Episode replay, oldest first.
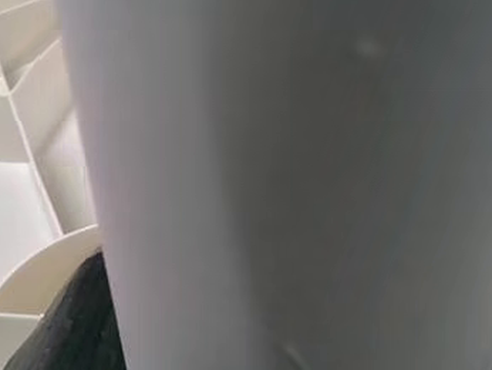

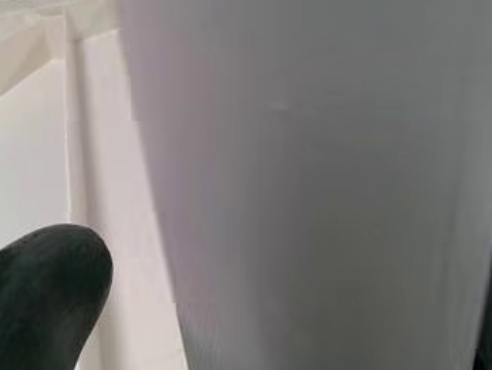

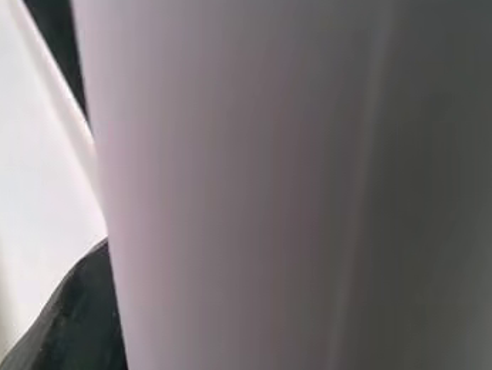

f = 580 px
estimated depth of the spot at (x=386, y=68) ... 46 millimeters.
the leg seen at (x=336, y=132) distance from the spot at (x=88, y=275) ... 34 millimeters.
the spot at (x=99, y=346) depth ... 60 millimeters.
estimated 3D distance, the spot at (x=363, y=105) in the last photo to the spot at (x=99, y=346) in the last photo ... 36 millimeters.
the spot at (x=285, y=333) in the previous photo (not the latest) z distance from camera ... 59 millimeters.
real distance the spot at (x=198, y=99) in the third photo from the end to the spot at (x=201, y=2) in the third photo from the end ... 8 millimeters.
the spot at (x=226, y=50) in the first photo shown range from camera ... 45 millimeters.
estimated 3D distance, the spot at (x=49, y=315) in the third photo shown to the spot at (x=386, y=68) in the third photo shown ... 43 millimeters.
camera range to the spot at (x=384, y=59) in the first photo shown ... 44 millimeters.
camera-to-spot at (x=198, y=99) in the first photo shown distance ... 47 millimeters.
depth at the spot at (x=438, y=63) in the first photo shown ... 45 millimeters.
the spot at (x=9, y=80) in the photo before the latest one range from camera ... 379 millimeters.
